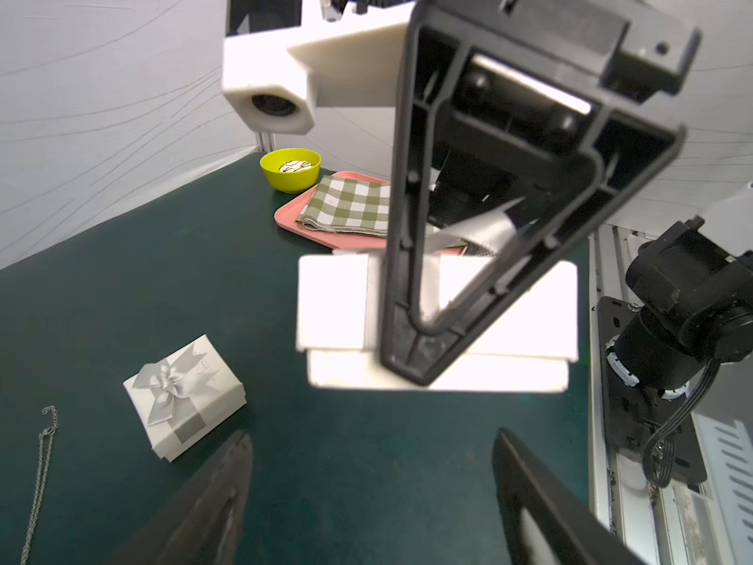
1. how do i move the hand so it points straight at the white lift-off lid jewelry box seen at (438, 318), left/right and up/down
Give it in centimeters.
1.8 centimetres to the right and 4.0 centimetres up, roughly.
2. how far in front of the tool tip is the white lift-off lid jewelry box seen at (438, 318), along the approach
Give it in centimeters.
Around 0.8 centimetres forward.
